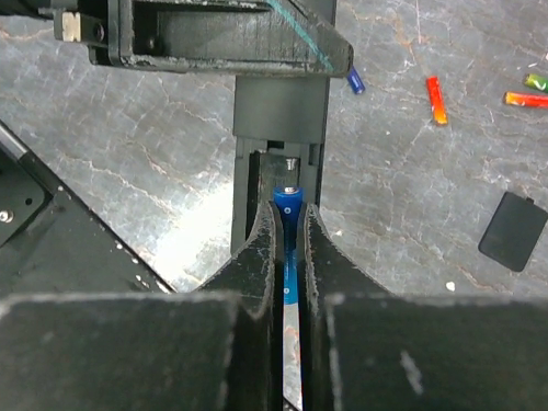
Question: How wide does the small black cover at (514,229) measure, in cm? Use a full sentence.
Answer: Width-wise, the small black cover at (514,229) comes in at 3.9 cm.

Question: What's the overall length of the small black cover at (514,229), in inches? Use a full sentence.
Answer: The real-world length of the small black cover at (514,229) comes to approximately 2.3 in.

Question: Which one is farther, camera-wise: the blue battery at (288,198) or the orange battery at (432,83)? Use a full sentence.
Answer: Between the blue battery at (288,198) and the orange battery at (432,83), the one lying at greater depth is the orange battery.

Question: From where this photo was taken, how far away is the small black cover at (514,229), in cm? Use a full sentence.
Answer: From the viewpoint of this photo, the small black cover at (514,229) is 34.7 cm away.

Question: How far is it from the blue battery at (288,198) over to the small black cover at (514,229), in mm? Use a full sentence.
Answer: The blue battery at (288,198) and the small black cover at (514,229) sit about 277 mm from each other.

